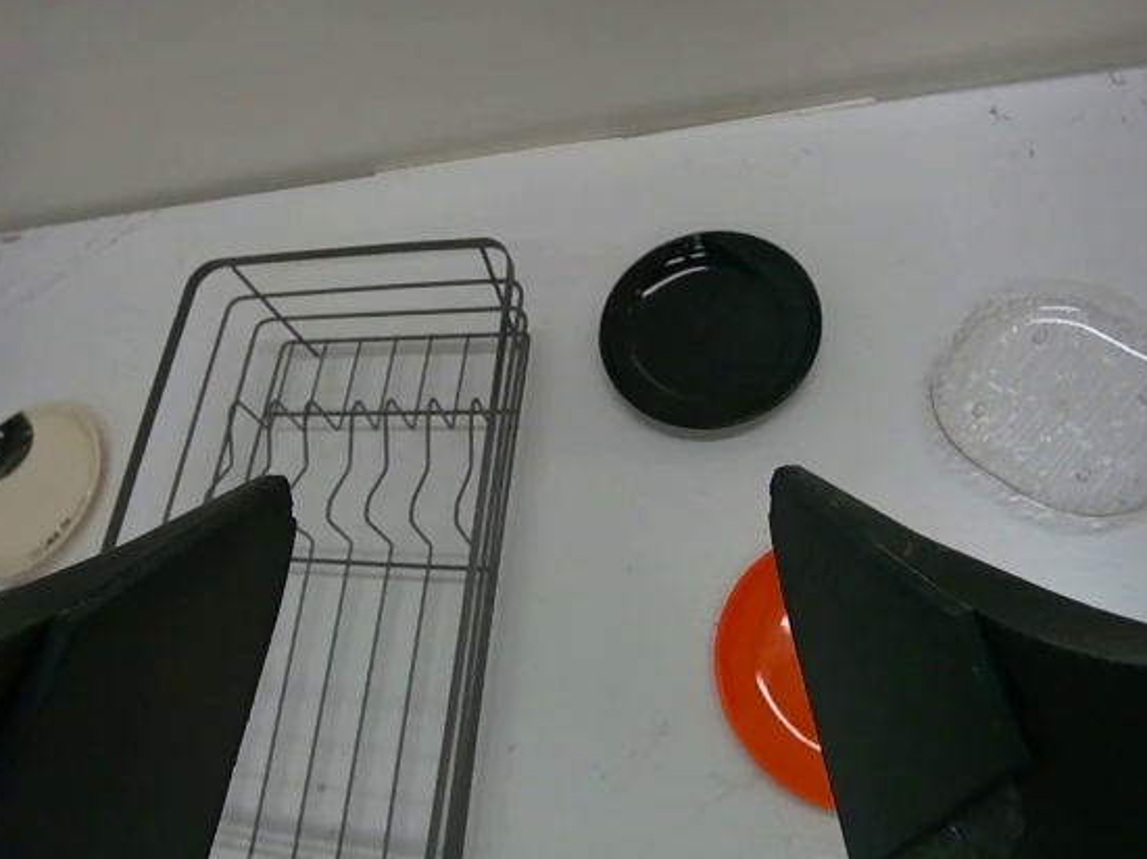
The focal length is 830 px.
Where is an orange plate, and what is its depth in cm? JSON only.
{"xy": [760, 682], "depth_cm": 46.7}
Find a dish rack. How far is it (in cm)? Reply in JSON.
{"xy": [357, 374], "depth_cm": 64.6}
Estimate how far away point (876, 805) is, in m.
0.100
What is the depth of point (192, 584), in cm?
10.8
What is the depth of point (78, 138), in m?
0.727
